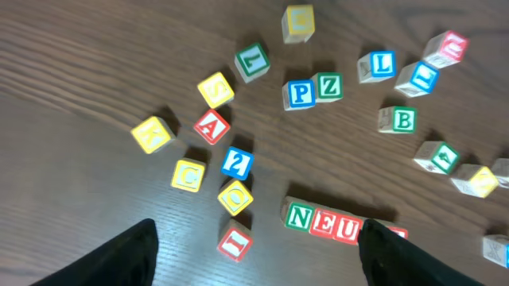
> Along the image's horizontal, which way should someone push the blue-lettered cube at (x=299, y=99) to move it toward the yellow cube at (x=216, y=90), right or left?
left
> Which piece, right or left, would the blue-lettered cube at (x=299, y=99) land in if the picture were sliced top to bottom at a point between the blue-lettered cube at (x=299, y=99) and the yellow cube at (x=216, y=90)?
right
